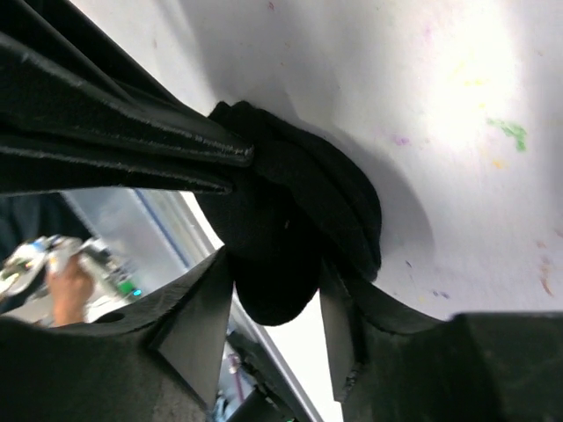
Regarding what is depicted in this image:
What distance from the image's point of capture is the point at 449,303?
5.06 inches

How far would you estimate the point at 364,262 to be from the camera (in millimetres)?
126

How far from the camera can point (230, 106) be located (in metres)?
0.140

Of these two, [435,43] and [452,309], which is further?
[452,309]

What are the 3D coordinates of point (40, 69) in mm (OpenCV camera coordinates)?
(-49, -28, 68)

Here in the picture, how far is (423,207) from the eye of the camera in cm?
11.2

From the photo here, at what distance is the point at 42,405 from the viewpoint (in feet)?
0.137

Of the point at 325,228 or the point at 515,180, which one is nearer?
the point at 515,180

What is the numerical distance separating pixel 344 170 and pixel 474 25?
0.181 ft

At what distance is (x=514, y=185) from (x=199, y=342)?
0.308 feet

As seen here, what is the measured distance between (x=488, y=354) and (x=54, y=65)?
0.289 feet

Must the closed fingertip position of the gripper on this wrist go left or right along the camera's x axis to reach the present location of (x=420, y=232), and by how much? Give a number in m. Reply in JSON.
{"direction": "right", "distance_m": 0.051}

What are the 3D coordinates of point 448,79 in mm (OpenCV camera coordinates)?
(39, -32, 84)

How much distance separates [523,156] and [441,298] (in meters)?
0.066

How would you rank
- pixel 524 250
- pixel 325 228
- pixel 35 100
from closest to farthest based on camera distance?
1. pixel 35 100
2. pixel 524 250
3. pixel 325 228

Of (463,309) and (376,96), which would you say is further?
(463,309)

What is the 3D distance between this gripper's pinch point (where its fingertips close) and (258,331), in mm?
190

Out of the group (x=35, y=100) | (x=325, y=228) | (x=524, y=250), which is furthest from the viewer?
(x=325, y=228)

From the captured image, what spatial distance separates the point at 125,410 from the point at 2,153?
5.8 cm

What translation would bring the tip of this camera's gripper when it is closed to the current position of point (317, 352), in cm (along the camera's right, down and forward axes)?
(2.6, 8.5, 9.9)

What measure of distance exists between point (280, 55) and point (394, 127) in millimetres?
46

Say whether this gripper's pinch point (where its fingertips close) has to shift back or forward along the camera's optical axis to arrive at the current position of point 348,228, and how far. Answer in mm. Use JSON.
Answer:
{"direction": "back", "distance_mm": 30}

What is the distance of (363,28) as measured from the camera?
9.1cm

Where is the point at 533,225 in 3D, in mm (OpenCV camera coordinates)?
(65, 4, 90)

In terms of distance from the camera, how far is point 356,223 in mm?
119

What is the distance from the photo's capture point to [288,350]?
0.951 ft

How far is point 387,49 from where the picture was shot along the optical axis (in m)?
0.090
